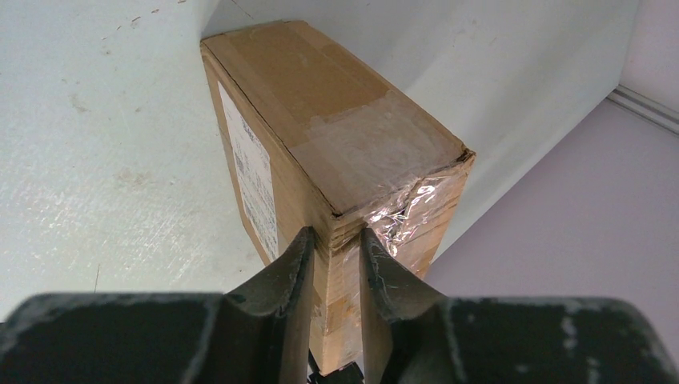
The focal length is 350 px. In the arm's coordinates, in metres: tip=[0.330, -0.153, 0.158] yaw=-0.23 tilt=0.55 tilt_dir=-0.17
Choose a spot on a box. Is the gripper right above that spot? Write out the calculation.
Box: at (347, 163)
Where the gripper would land: (336, 233)
Error right in the picture ≈ 0.013 m
Error up in the picture ≈ 0.026 m
Picture right, in the arm's axes = (cos(yaw), sin(yaw)) = (cos(-0.23), sin(-0.23)) = (0.974, -0.228)
Picture up, in the arm's axes = (-sin(yaw), cos(yaw)) = (0.228, 0.974)
Move = error right × picture right + error up × picture up = 0.013 × (0.974, -0.228) + 0.026 × (0.228, 0.974) = (0.019, 0.022) m
New position = tip + move = (0.330, -0.153) + (0.019, 0.022) = (0.349, -0.131) m
Length of the move = √(0.019² + 0.022²) = 0.029 m
Lined up (within 0.02 m)? 0.029 ≥ 0.02, so no
